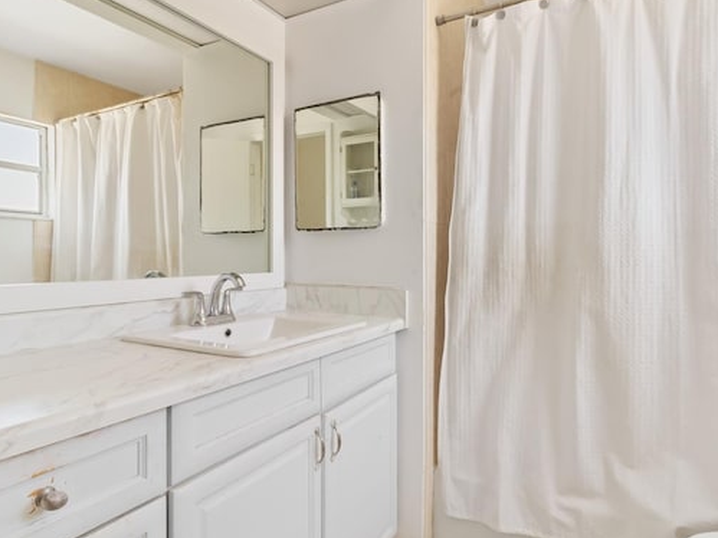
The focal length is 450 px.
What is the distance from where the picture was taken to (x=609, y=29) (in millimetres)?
1335

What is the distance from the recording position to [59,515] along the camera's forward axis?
2.18 ft

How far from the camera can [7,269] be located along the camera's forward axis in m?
1.08

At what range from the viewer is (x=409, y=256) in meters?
1.57

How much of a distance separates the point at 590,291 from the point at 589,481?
1.94 feet

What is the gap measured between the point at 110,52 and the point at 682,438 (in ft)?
6.51

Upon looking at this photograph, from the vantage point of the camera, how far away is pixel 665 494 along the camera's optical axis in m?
1.26

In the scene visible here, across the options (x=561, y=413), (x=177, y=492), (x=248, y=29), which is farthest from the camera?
(x=248, y=29)

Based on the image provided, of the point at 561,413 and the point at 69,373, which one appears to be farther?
the point at 561,413

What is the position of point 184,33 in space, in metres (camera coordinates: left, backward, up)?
(0.57, -1.50, 0.77)

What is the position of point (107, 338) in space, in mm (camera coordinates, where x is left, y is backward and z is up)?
(684, -1241, -191)

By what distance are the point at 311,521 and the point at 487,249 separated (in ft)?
3.24

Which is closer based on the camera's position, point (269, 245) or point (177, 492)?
point (177, 492)

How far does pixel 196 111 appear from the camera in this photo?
1550 mm

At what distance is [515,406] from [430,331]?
1.25 feet

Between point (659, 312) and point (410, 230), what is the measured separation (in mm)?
803

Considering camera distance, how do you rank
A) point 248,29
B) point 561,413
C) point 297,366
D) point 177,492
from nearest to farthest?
1. point 177,492
2. point 297,366
3. point 561,413
4. point 248,29

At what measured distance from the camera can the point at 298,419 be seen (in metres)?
1.12

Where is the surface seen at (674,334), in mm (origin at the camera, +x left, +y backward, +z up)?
(-915, -1253, -190)

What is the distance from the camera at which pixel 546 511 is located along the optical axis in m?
1.41

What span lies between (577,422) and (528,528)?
41 cm

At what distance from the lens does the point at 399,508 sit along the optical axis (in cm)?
162

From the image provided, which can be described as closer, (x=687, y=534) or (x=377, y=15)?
(x=687, y=534)
